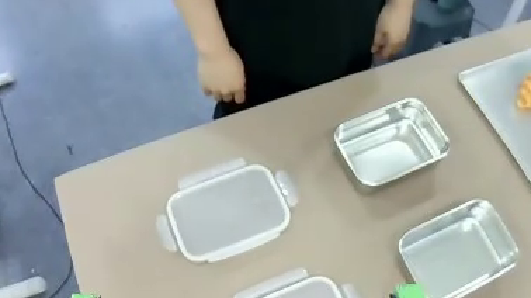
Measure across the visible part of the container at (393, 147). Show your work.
Actual size ≈ 12.4 cm
Edge pixels: (377, 110), (406, 174)
Apparent size = √((406 − 377)² + (174 − 110)²) = 70 px
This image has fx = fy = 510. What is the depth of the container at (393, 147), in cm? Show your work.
Distance from the camera = focal length × actual size ÷ apparent size = 510 × 12.4 ÷ 70 = 90.3 cm
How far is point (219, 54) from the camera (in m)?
0.877
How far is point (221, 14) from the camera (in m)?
0.897
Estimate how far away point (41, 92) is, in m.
2.104
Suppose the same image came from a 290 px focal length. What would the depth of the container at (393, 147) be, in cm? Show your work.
Distance from the camera = focal length × actual size ÷ apparent size = 290 × 12.4 ÷ 70 = 51.4 cm
